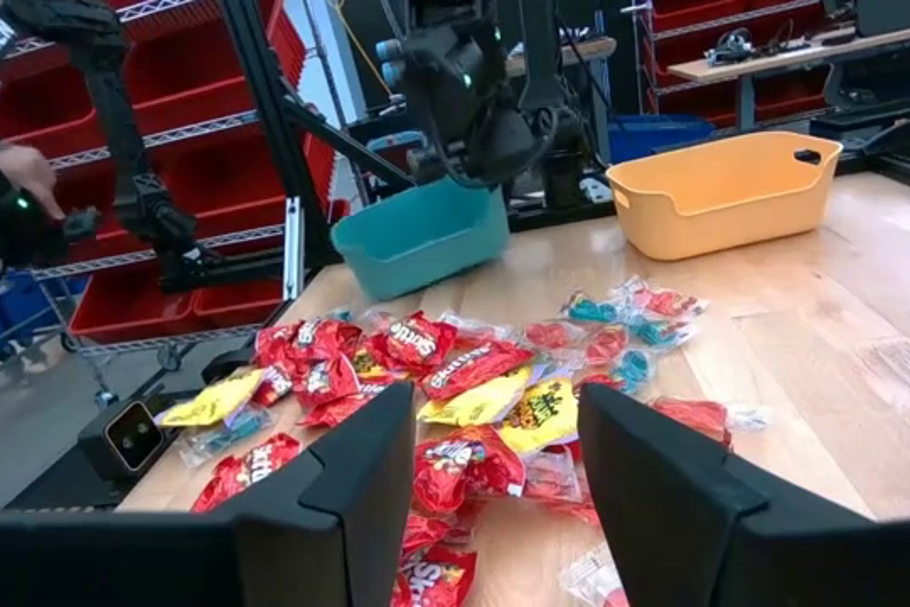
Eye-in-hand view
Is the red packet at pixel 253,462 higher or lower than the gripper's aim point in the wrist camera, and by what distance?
0.179 meters down
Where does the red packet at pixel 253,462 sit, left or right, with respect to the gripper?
Left
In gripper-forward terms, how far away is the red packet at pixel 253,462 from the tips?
0.222 meters
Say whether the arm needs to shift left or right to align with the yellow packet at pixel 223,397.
Left
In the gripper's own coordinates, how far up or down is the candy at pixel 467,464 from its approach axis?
0.125 meters down
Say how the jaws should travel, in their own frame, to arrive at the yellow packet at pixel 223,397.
0.200 meters left, 0.176 meters down, 0.307 meters forward
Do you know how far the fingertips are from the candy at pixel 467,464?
0.194 meters
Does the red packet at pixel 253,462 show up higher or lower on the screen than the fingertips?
Lower
